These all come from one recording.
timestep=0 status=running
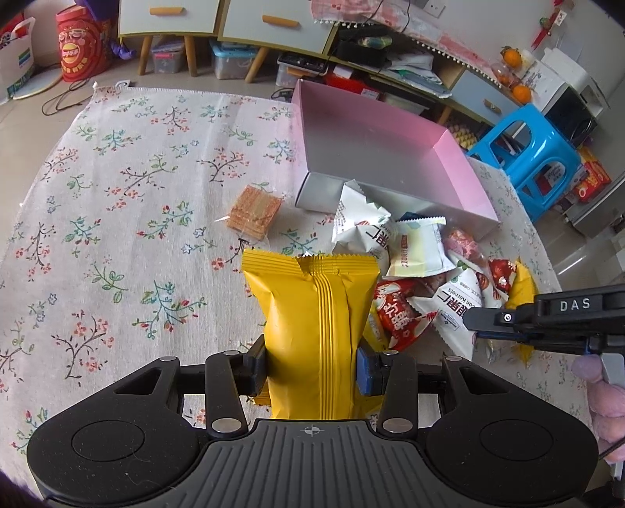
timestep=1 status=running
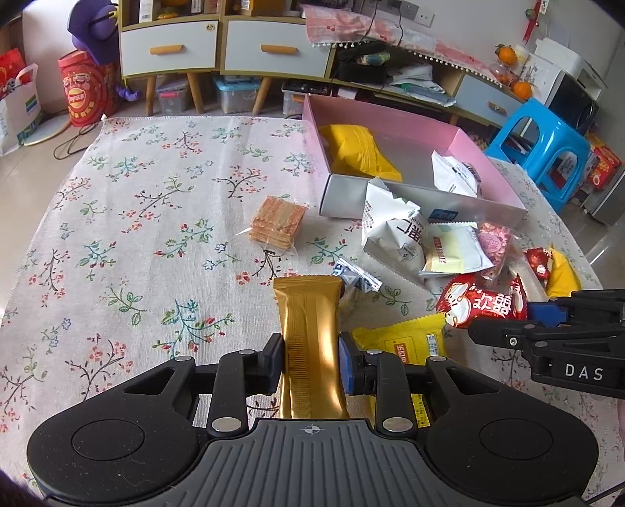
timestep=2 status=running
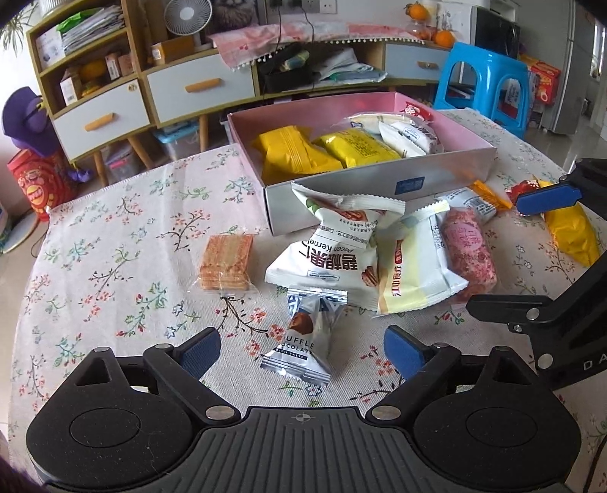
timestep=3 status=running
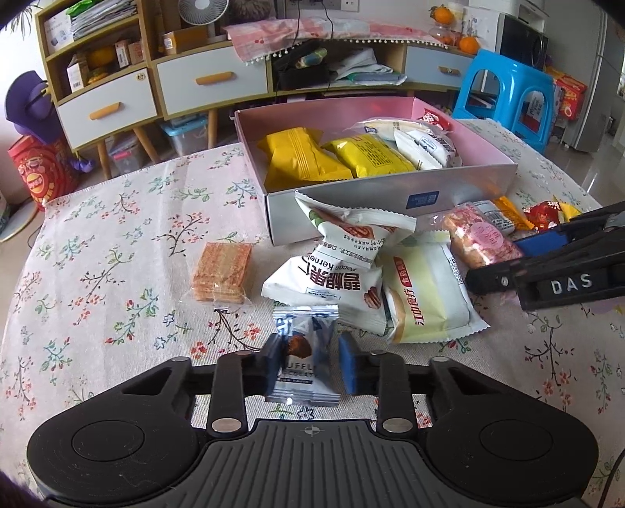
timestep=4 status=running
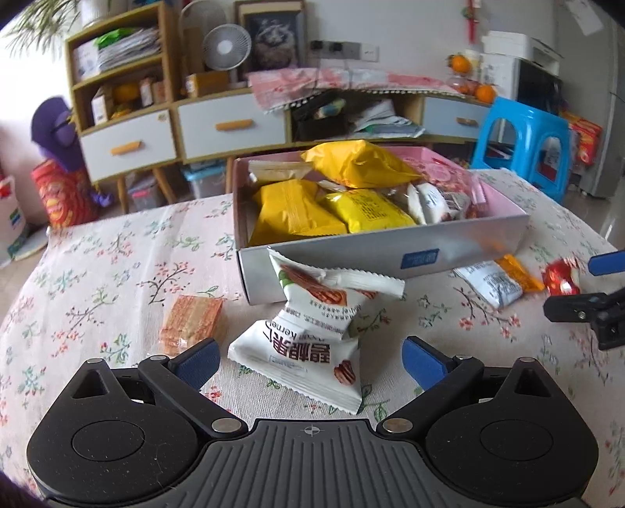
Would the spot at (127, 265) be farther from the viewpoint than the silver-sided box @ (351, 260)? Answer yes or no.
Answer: Yes.
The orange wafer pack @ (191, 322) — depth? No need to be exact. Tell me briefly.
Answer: 167 mm or so.
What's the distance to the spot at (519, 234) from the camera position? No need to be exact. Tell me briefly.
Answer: 222 mm.
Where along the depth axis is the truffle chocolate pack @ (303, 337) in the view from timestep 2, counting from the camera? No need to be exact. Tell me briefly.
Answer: About 151 mm from the camera.
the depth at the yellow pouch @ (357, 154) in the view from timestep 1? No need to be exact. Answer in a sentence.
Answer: I'd say 272 mm.
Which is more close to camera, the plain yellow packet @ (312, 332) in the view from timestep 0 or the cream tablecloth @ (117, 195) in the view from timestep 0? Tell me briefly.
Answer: The plain yellow packet, I think.
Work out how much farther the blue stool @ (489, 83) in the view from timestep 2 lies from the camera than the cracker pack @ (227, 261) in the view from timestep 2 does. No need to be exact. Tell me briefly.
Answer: About 543 mm further away.
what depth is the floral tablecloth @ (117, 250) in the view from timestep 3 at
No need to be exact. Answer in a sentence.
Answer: It's roughly 226 mm from the lens.
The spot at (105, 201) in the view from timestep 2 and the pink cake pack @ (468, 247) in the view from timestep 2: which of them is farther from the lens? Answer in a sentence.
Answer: It's the spot at (105, 201) in the view from timestep 2.
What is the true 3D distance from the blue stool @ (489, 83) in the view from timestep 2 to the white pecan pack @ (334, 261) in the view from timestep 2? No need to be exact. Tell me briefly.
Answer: Estimated: 1107 mm.
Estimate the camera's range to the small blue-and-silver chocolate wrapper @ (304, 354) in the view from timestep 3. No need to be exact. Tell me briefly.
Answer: 138 mm.
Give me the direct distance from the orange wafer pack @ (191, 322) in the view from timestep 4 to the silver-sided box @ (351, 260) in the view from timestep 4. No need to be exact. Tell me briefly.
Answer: Roughly 110 mm.
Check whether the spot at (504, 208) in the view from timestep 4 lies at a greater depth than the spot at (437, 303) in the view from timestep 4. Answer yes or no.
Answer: Yes.
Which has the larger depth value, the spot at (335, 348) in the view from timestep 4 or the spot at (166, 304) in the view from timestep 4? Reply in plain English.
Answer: The spot at (166, 304) in the view from timestep 4, by depth.
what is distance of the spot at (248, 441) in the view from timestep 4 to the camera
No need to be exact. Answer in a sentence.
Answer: The camera is 55 mm from the spot at (248, 441) in the view from timestep 4.
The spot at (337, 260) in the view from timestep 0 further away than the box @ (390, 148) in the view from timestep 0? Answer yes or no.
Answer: No.
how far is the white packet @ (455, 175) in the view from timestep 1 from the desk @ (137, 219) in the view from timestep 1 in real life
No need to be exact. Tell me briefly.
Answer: ~330 mm
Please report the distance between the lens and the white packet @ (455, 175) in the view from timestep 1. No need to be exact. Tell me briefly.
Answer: 286 mm, roughly.
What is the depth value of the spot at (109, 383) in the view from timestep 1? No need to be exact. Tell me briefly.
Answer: 147 mm, roughly.
